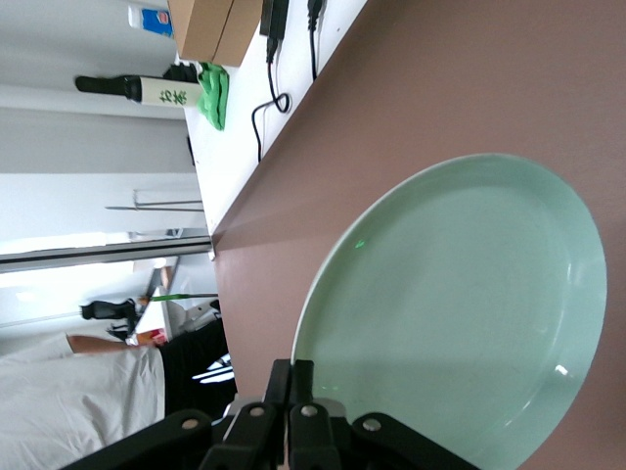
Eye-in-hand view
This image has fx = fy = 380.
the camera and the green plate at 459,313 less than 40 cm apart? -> Yes.
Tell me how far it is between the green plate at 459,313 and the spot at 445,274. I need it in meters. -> 0.023 m.
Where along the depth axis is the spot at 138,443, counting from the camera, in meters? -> 0.100 m.
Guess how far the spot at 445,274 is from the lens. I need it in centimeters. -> 17.6 cm.
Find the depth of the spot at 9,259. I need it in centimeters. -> 90.0 cm.
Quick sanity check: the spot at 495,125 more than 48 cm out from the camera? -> No.
